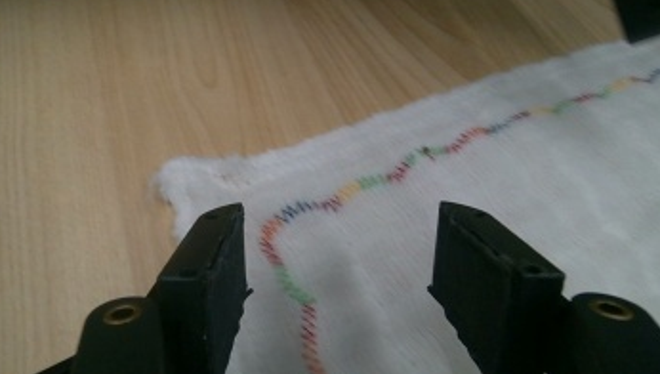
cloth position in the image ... [495, 195]
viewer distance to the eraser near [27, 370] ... no eraser in view
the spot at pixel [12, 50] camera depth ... 6.8 in
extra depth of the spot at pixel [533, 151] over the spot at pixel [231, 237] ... 3.9 in
